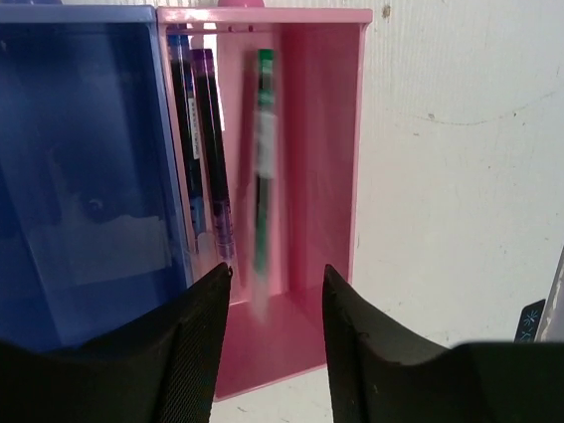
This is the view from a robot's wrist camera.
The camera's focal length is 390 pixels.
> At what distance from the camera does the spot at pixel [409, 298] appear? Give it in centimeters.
About 31.8 centimeters
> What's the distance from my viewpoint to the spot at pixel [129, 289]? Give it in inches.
About 8.7 inches
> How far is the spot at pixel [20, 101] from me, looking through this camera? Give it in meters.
About 0.170 meters
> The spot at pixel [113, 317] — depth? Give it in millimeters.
About 224 millimeters
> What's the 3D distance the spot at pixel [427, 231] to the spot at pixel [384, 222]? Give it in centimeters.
About 4.3 centimeters
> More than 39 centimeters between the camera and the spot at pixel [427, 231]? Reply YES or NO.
NO
